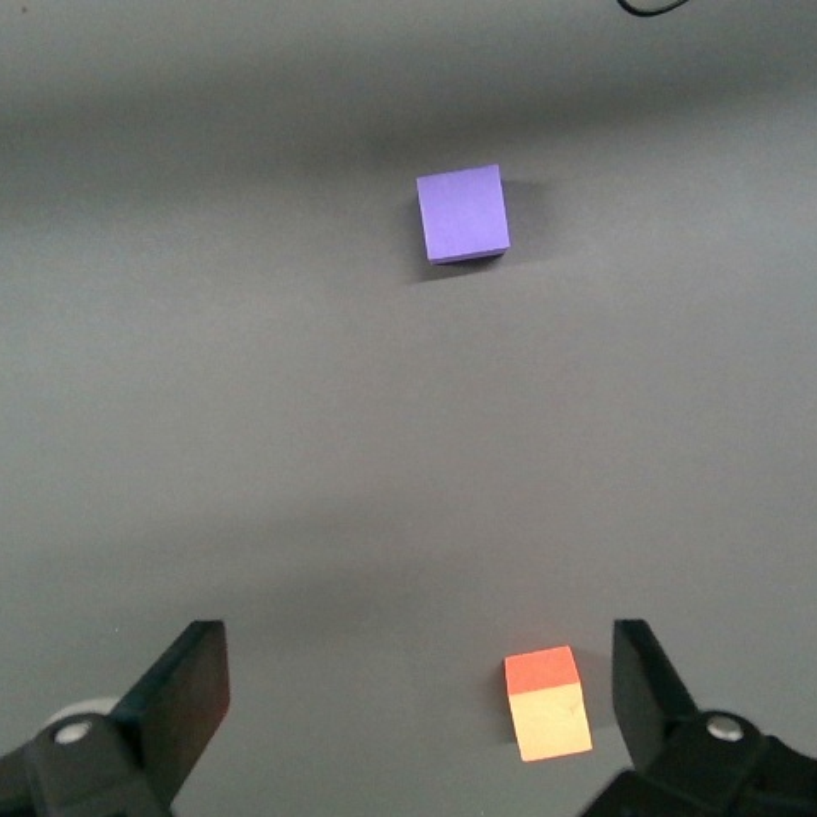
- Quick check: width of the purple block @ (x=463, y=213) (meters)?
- About 0.062 m.
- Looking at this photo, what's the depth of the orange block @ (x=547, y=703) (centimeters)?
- About 53.9 cm.
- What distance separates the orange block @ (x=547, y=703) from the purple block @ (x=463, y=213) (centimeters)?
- About 39.5 cm.
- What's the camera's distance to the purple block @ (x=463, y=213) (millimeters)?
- About 479 mm.
